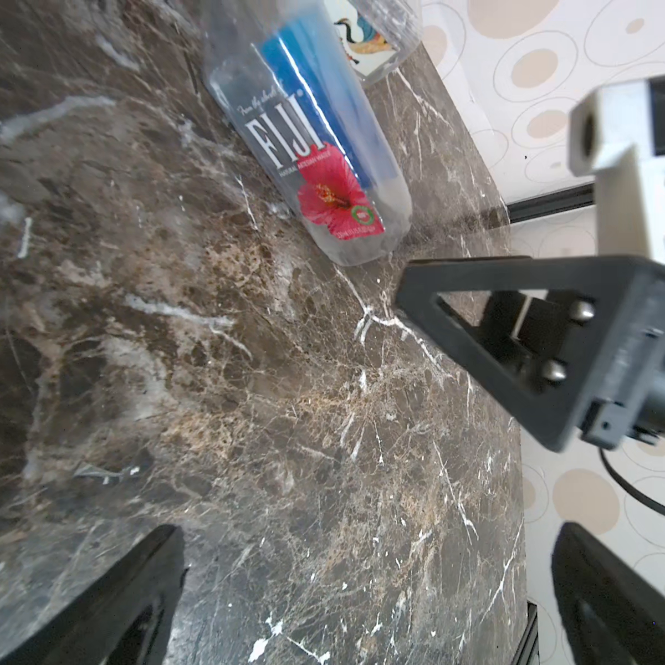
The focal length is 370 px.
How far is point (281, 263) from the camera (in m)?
0.205
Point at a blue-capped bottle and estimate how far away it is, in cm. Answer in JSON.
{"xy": [283, 84], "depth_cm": 15.7}
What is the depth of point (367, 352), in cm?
27.3
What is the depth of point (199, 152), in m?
0.168
